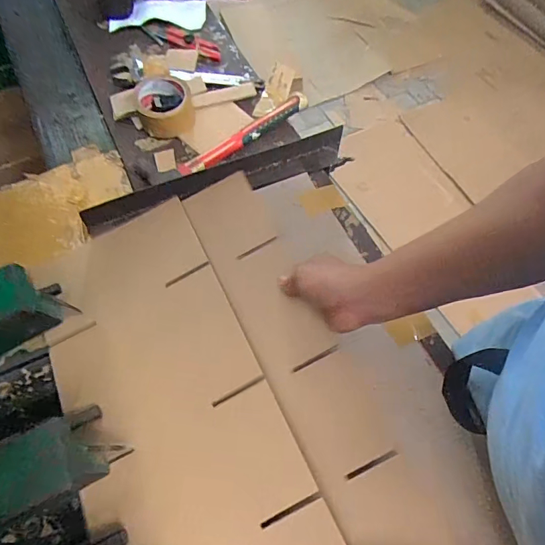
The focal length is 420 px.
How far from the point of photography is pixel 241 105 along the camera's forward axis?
0.78 meters

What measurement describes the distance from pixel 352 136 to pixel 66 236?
1667 mm

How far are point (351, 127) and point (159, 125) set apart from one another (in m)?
1.52

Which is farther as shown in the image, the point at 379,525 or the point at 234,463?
the point at 234,463

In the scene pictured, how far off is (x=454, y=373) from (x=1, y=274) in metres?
0.49

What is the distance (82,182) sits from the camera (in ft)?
2.21

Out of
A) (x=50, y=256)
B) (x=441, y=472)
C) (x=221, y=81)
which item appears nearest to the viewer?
(x=441, y=472)

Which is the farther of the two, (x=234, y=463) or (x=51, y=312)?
(x=234, y=463)

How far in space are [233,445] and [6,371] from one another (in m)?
0.34

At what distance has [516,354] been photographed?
0.40 meters

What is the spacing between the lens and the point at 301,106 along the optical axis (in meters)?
0.77

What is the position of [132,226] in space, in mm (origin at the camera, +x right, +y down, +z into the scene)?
(-213, -69, 636)

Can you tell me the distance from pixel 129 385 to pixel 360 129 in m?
1.76

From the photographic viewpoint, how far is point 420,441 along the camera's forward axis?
50.4cm

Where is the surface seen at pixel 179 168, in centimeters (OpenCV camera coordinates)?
(-15.5, -17.3, 69.7)

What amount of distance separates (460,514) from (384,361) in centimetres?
18.7

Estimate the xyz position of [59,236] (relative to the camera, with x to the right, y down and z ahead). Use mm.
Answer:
(-323, -55, 636)

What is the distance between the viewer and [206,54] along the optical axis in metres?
0.84

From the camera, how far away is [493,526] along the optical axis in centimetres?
46.4

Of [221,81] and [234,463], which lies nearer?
[234,463]

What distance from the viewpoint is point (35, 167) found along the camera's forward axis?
1.29m

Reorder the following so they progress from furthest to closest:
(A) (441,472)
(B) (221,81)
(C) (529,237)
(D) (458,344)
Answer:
(B) (221,81) > (D) (458,344) > (A) (441,472) > (C) (529,237)

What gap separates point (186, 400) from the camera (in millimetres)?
692
